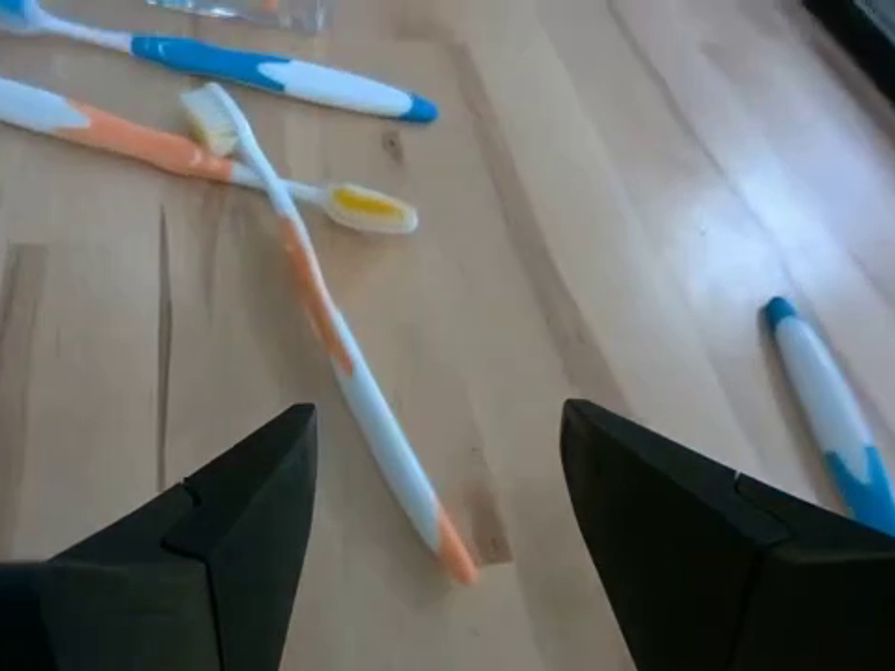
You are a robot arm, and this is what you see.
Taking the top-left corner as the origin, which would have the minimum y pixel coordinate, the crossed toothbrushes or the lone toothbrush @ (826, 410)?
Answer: the crossed toothbrushes
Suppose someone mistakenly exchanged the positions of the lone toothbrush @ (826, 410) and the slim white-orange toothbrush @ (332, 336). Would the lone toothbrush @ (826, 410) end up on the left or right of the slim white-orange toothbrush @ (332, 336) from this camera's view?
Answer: left
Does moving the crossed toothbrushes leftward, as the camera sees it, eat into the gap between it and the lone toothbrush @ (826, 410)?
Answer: no
